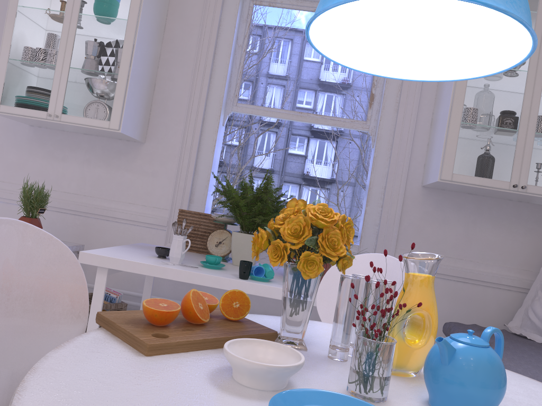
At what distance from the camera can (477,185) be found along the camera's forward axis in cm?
251

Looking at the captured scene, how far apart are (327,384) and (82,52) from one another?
2527mm

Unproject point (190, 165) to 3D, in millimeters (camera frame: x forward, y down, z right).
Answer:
(3057, -246, -522)

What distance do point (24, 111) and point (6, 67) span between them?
29 cm

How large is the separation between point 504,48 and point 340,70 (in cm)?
193

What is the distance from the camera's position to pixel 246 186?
233 centimetres

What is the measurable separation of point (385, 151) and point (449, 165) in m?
0.53

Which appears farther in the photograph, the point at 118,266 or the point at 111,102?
the point at 111,102

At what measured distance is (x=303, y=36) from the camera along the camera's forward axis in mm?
3163

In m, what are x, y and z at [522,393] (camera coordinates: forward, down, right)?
(1.01, 0.41, 0.54)

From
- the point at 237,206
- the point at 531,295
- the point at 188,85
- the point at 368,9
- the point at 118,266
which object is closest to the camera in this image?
the point at 368,9

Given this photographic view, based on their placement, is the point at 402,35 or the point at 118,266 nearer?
the point at 402,35

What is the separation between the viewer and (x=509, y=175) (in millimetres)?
2486

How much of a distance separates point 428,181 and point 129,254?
1708 mm

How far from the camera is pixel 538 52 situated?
2491 millimetres

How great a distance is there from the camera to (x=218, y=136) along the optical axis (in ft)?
10.3

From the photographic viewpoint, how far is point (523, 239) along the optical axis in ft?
9.33

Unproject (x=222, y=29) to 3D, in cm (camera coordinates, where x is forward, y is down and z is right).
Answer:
(310, -115, -32)

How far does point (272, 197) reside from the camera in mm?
2406

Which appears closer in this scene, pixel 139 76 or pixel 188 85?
pixel 139 76

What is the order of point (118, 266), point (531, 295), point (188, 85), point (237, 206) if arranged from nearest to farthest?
point (118, 266) < point (237, 206) < point (531, 295) < point (188, 85)

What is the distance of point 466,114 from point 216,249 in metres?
1.53

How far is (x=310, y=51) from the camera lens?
3156 mm
